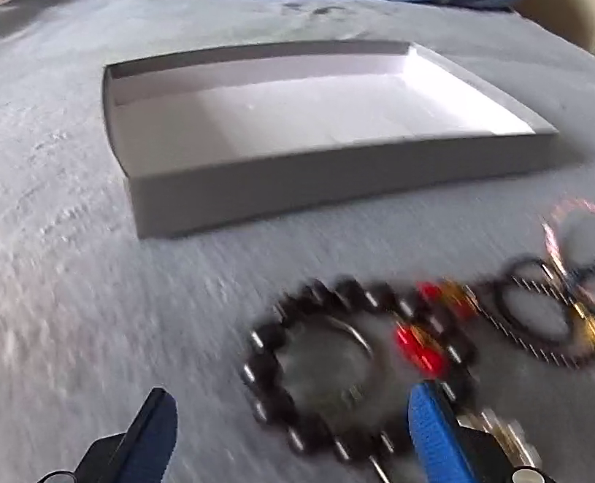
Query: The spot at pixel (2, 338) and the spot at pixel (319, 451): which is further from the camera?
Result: spot at pixel (2, 338)
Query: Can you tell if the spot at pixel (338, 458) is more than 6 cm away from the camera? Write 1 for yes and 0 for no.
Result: 1
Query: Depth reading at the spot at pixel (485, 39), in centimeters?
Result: 68.9
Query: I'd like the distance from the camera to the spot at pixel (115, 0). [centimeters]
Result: 73.5
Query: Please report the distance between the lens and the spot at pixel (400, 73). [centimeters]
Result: 41.8
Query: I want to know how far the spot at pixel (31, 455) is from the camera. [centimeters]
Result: 12.0
